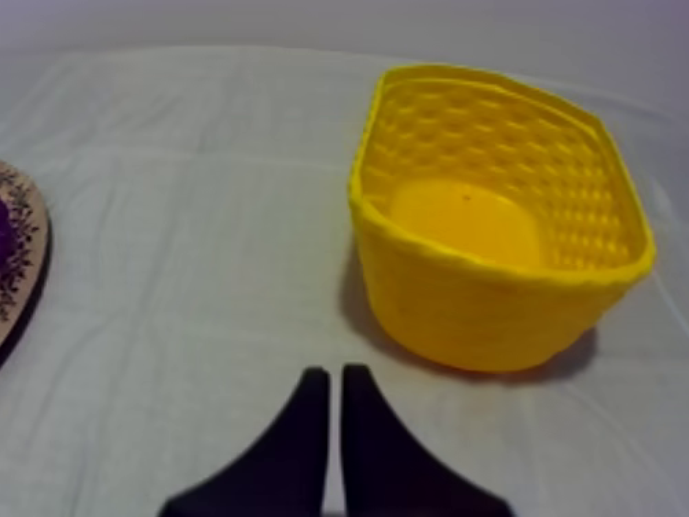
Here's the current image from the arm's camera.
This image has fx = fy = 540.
Where along the depth axis is the point at <165, 450>, counting from the camera?
Answer: 256 millimetres
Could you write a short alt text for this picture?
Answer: A robot gripper faces a bright yellow basket on a pale cloth, with a patterned round object at the left edge.
Please identify which of the point at <209, 296> and the point at <278, 182> is nearest the camera.
Answer: the point at <209, 296>
The basket at <499, 220> or the point at <680, 403>, farther from camera?
Answer: the basket at <499, 220>
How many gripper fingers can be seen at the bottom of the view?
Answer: There are two dark gripper fingers.
depth check: the point at <442, 267> beyond the point at <96, 256>? Write 1 for yes and 0 for no.
Answer: 0
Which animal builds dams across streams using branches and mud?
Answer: A beaver
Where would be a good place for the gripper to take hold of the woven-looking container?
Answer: By its rim
